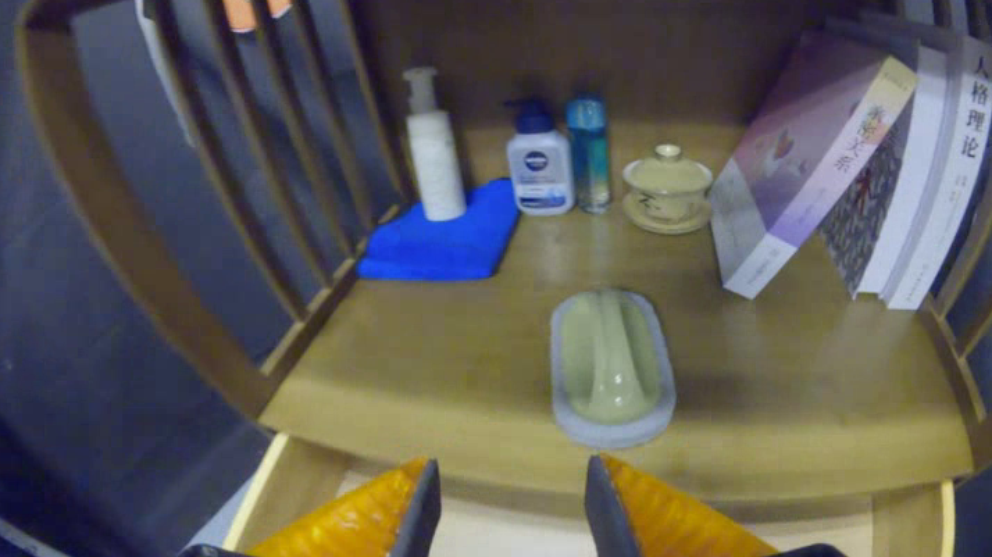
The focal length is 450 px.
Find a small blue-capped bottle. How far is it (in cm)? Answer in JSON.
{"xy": [582, 109], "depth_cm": 37.0}
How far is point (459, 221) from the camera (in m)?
0.44
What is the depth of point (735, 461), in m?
0.22
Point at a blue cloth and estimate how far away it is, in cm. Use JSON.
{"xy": [421, 250], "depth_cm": 39.6}
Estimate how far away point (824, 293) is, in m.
0.31
